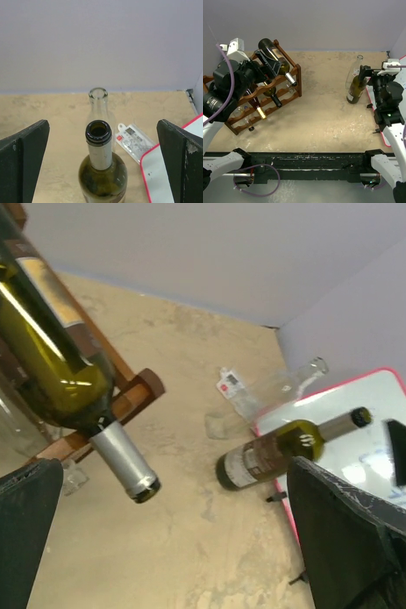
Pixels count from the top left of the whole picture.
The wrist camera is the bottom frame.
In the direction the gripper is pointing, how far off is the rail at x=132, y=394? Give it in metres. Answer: Around 0.149 metres forward.
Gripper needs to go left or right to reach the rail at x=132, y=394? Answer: Left, that's it.
